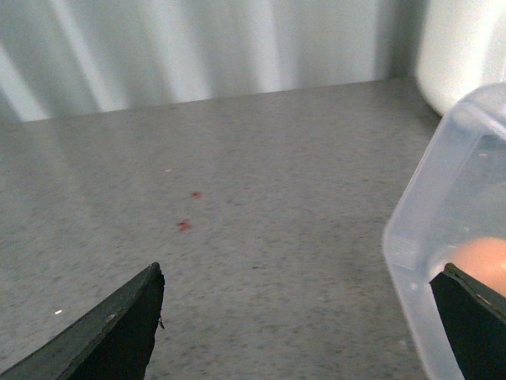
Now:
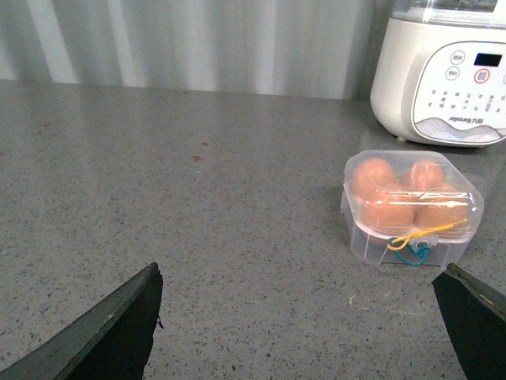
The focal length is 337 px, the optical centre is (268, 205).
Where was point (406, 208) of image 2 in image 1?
out of view
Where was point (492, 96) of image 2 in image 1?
out of view
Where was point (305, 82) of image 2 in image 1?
[321, 68]
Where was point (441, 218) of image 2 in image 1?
out of view
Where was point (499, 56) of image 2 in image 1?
out of view
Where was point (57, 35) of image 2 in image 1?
[11, 67]
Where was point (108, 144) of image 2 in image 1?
[66, 216]
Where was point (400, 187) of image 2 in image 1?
out of view
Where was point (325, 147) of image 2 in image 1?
[369, 169]
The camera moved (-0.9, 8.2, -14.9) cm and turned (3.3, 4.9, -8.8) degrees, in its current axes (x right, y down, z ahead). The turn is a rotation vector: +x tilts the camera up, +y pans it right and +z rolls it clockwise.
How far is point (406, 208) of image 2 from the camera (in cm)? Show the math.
In image 1: out of view, so can't triangulate
Estimated depth ~ 26.1 cm
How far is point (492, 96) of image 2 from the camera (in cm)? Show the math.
In image 1: out of view, so can't triangulate
Estimated depth ~ 43.9 cm
